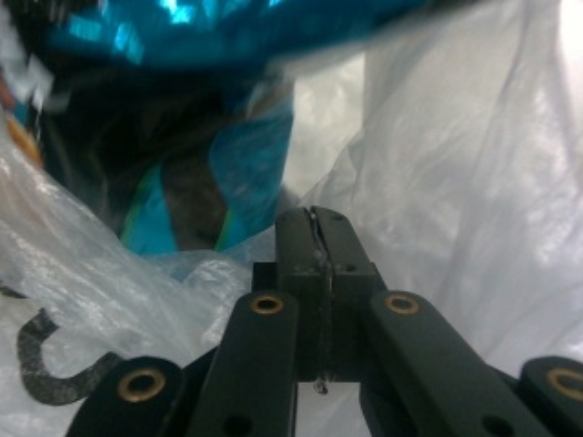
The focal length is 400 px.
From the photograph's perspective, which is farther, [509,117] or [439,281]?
[509,117]

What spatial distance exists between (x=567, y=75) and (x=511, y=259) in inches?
4.06

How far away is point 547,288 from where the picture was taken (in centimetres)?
15.8

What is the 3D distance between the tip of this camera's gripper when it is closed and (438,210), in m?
0.09

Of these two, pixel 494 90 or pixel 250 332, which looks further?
pixel 494 90

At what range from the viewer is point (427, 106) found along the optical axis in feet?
0.65

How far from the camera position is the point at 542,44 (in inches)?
7.91

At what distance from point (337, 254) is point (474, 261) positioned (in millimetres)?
106

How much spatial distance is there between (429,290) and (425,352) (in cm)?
11.4

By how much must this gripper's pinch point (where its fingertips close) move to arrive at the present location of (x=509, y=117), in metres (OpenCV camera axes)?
(0.099, -0.054, 0.078)

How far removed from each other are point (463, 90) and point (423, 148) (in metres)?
0.04

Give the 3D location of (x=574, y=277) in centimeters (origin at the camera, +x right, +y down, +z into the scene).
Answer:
(11.0, 2.3, 15.7)

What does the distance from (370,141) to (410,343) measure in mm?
142

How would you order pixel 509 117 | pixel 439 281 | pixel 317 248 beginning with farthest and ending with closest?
pixel 509 117
pixel 439 281
pixel 317 248

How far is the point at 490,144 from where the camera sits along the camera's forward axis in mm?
188

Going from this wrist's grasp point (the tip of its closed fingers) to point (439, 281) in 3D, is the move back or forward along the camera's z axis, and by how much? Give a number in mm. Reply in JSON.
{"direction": "forward", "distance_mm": 56}

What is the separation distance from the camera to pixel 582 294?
15.4 cm

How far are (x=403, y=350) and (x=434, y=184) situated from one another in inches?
5.34

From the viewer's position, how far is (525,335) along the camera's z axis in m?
0.15

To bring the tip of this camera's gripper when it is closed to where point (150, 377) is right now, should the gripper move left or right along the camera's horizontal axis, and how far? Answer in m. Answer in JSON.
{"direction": "left", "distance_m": 0.024}

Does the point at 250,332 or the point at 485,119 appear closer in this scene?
the point at 250,332

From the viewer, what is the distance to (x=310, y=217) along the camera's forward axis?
0.11 metres

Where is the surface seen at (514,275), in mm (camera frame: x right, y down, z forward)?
(91, 23, 164)

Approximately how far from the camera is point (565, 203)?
172 millimetres

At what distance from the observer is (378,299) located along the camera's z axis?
0.07 metres

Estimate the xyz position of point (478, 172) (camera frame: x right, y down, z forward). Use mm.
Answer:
(85, -21, 184)

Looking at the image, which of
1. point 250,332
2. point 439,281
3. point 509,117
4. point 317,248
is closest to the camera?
point 250,332
